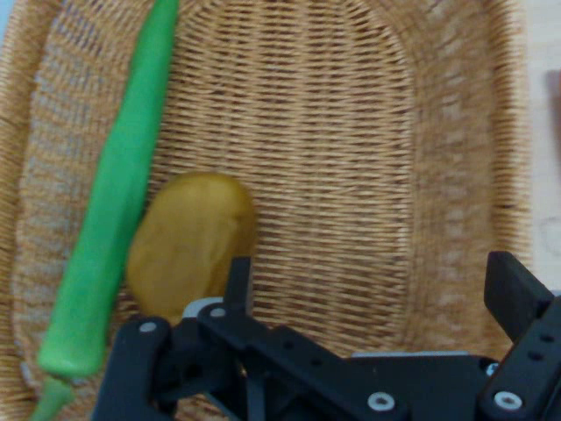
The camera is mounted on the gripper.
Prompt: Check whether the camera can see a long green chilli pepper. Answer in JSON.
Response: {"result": true}

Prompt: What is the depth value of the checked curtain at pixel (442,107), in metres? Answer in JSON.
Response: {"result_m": null}

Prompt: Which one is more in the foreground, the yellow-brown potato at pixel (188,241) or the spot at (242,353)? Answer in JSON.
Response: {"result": "spot at (242,353)"}

